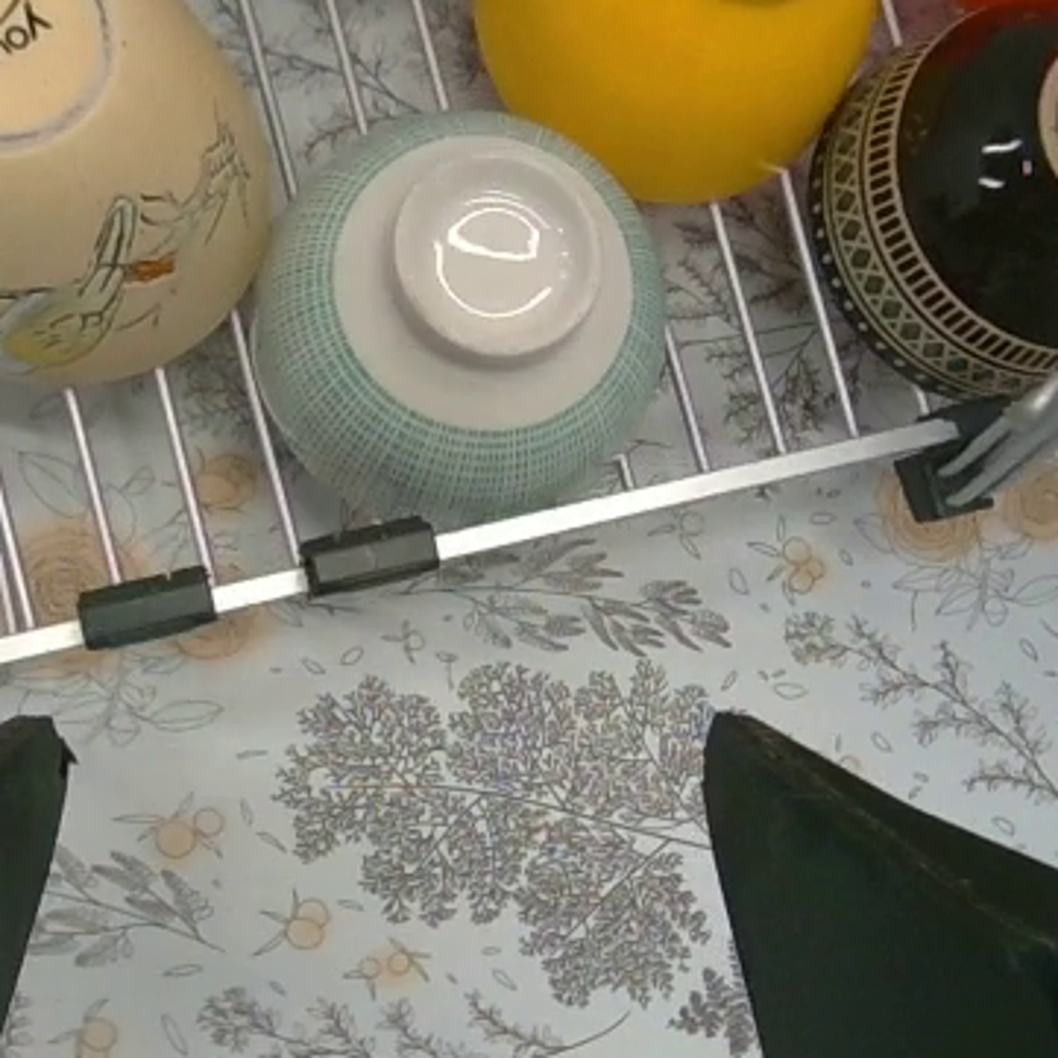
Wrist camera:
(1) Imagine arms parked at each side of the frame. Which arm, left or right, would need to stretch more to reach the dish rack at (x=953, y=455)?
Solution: left
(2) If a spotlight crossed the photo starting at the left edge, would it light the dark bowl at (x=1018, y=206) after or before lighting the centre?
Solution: after
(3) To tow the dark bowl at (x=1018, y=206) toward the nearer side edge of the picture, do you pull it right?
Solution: yes
